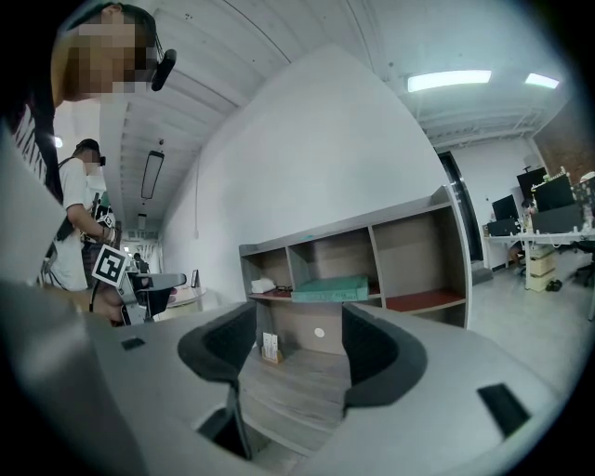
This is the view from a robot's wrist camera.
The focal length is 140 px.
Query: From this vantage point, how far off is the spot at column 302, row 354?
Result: about 57.0 centimetres
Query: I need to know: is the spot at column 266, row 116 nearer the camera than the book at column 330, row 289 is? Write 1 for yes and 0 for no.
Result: 0
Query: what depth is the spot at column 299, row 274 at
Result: about 56.2 centimetres
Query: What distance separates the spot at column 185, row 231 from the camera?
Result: about 160.3 centimetres
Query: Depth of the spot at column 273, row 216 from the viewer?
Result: about 75.4 centimetres
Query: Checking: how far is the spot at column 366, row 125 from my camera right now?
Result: about 49.6 centimetres
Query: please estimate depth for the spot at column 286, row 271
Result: about 69.2 centimetres
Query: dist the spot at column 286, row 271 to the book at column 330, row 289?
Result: about 31.8 centimetres
